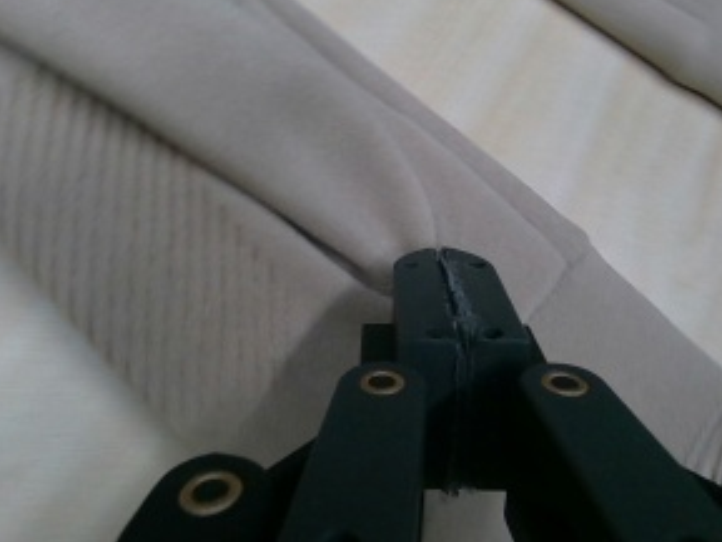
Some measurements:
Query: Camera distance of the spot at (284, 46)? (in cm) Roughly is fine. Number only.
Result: 12
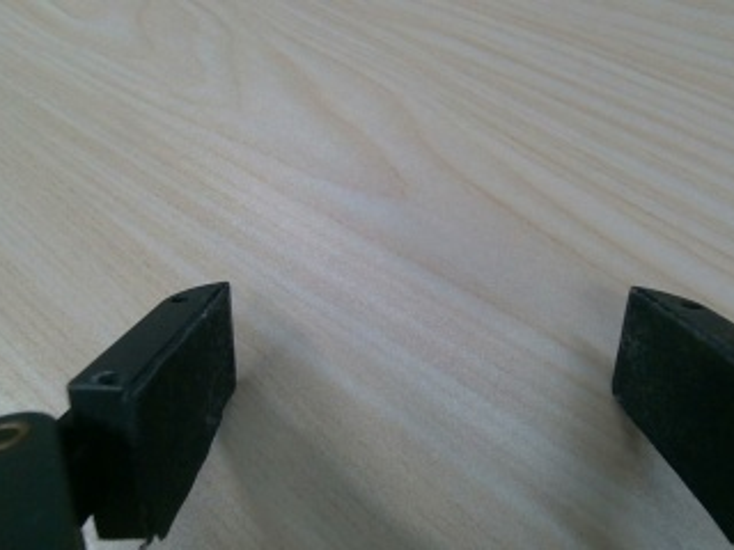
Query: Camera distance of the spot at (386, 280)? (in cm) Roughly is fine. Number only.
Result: 12
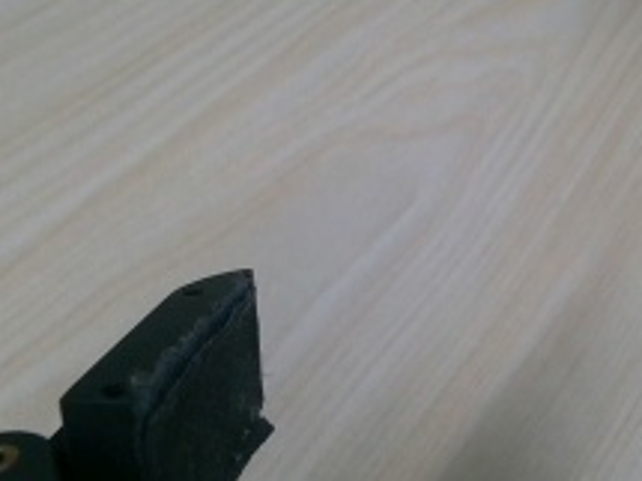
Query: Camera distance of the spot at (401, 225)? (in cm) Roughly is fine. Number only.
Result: 16
